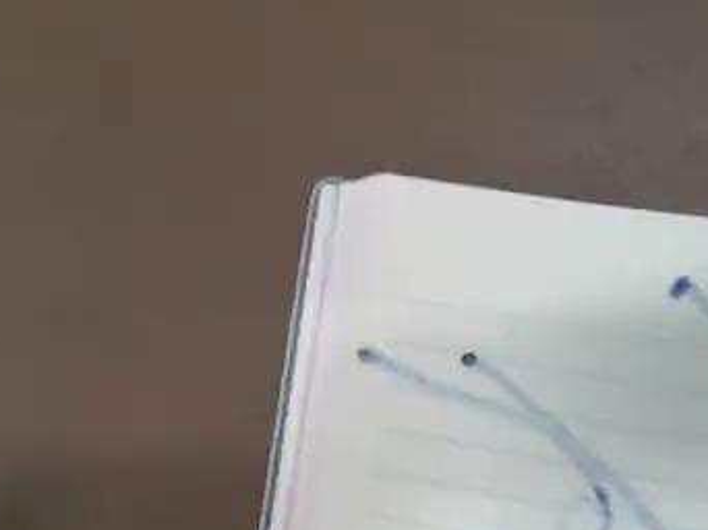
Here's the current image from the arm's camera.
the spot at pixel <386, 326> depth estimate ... 15 centimetres.
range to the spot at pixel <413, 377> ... 15 centimetres.
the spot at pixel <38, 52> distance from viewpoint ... 16 centimetres.
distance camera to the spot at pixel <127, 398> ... 15 centimetres.
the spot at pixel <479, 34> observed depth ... 16 centimetres.
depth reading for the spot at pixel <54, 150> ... 16 centimetres.
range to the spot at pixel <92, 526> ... 15 centimetres.
